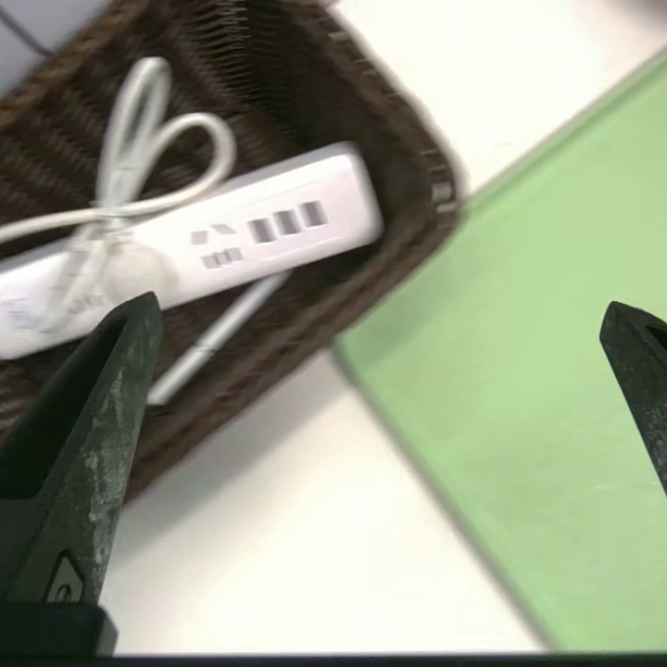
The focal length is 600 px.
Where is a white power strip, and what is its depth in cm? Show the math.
Pixel: (291, 214)
Edge pixels: (151, 219), (180, 303)
Span in the image = √((180 − 151)² + (303 − 219)²) = 89 px
True span ≈ 4.6 cm
Depth = focal length × true span ÷ span in the image = 600 × 4.6 ÷ 89 = 31.0 cm
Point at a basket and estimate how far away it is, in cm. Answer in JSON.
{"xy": [270, 66], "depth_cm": 32.0}
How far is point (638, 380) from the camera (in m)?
0.11
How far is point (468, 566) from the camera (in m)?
0.33
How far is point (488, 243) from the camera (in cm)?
34.9
